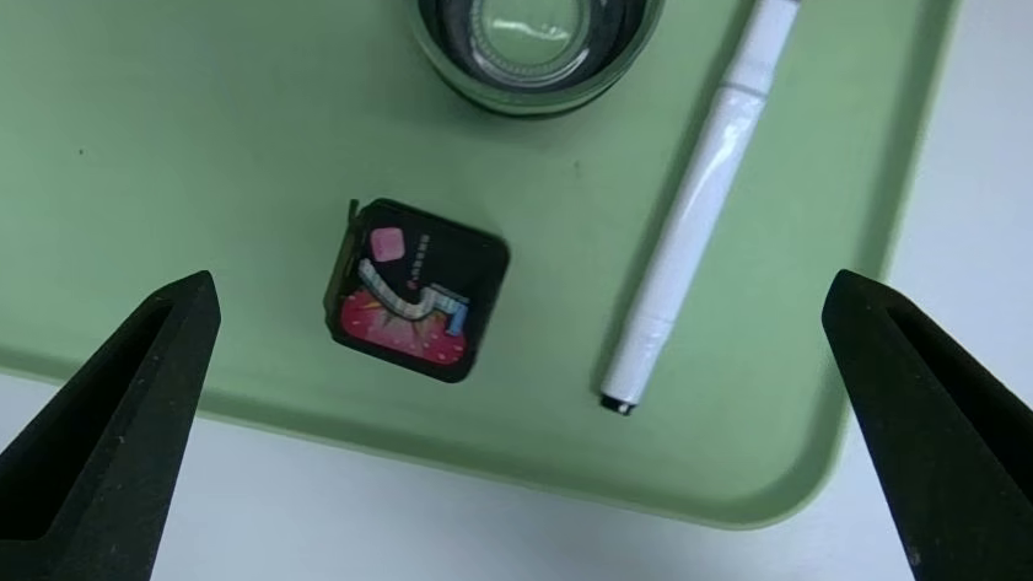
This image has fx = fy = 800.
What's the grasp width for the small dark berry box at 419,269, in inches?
1.7 inches
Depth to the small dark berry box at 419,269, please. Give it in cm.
21.2 centimetres
